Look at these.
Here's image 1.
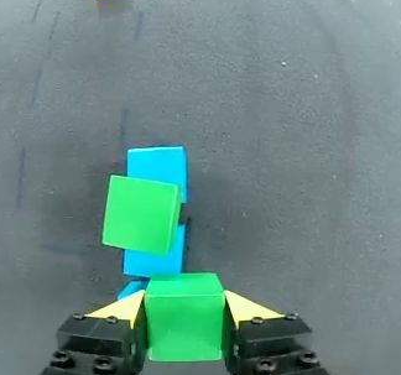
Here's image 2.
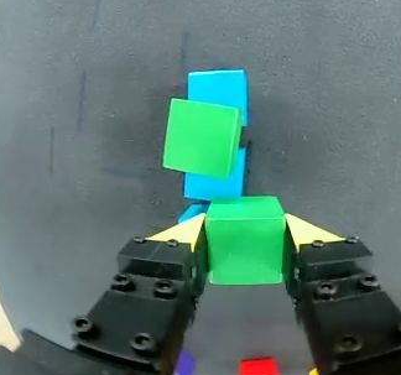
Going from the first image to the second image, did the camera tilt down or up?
Down.
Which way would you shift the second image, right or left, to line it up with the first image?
Left.
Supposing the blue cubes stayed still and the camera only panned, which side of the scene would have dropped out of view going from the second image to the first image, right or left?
Left.
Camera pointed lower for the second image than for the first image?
Yes.
